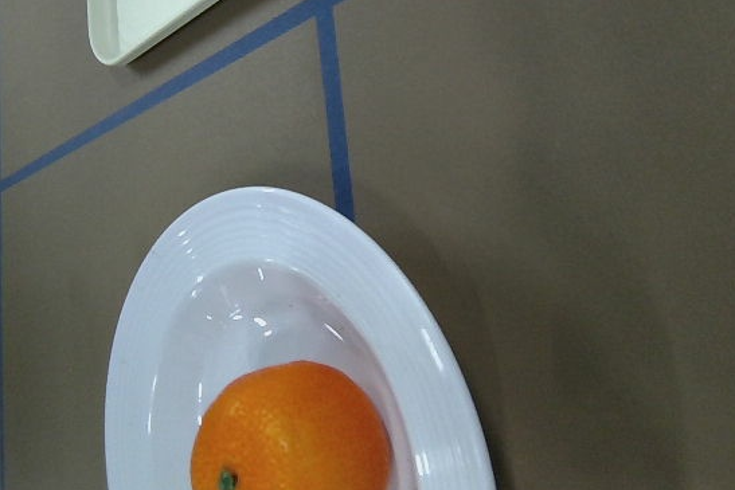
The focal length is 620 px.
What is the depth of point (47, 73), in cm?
48.7
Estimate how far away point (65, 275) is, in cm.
44.9
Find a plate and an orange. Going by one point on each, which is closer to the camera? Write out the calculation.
Plate: at (260, 279), depth ~ 26.4 cm
Orange: at (289, 461), depth ~ 19.9 cm
Comparison: 19.9 < 26.4
Closer: orange
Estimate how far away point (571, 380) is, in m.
0.194
